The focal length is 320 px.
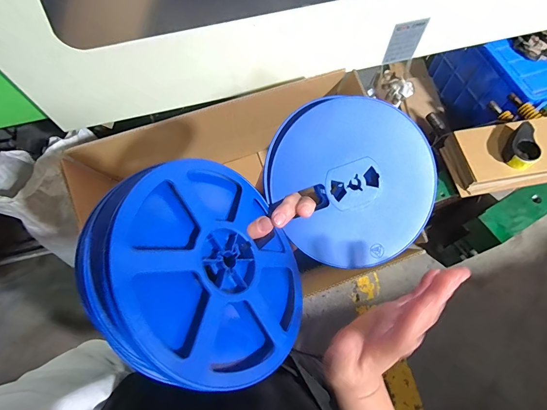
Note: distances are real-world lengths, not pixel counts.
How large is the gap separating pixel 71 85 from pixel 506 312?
181.0 cm

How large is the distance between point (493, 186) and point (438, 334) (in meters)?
0.778

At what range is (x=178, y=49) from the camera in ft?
2.213

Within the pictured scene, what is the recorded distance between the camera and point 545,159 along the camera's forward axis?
3.418 ft

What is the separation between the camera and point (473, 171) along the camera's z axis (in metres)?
1.081

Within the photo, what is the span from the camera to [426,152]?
1.061 feet

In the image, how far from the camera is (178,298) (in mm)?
223

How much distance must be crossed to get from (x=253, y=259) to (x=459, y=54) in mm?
1874

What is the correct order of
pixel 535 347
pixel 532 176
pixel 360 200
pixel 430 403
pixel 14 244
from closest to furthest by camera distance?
pixel 360 200 < pixel 532 176 < pixel 535 347 < pixel 430 403 < pixel 14 244

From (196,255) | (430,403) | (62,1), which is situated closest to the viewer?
(196,255)

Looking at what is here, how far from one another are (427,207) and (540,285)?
1.491 meters

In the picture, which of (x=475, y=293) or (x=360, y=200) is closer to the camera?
(x=360, y=200)

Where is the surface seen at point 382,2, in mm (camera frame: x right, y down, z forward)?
(257, -477, 742)

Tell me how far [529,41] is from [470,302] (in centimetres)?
119.9

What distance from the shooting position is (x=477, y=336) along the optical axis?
1.436 meters

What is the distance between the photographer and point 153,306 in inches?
8.35

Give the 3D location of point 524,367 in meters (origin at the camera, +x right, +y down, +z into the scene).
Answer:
(1.072, 0.695, 1.344)

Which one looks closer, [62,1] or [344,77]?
[344,77]

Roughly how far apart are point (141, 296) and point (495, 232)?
1.237 meters

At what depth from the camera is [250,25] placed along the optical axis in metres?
0.663

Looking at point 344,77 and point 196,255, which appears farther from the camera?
point 344,77

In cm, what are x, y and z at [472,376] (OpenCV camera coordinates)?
(89.5, 77.1, 141.9)

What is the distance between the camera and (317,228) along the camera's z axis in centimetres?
32.7
